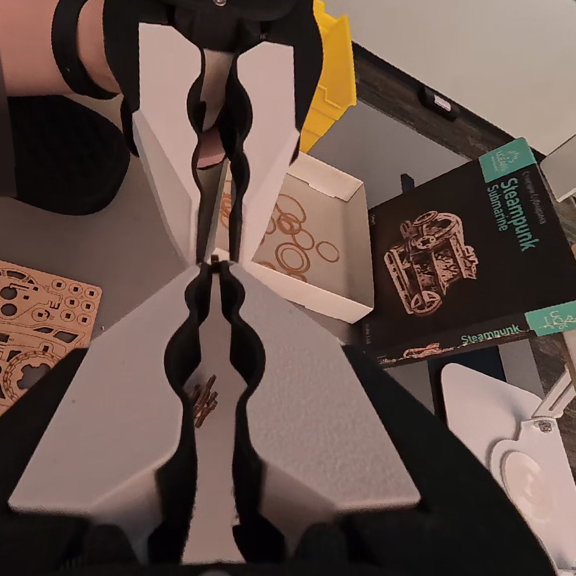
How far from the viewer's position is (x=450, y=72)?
2.932 m

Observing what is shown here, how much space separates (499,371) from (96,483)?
54.8cm

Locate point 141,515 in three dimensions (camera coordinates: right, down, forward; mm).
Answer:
(-24, 37, 65)

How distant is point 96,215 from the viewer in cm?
35.0

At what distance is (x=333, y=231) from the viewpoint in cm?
50.8

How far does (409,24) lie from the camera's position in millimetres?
2703

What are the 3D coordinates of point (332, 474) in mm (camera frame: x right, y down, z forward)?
(6, 30, 70)

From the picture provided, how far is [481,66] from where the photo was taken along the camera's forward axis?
2906 millimetres

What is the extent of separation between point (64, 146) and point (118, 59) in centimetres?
23.0

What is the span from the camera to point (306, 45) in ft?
0.625

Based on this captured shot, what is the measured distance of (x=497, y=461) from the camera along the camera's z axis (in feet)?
1.453

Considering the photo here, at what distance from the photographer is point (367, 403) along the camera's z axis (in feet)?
0.276

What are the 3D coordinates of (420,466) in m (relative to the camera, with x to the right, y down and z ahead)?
(0.021, 0.030, 0.073)

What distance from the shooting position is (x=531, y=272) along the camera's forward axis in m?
0.364
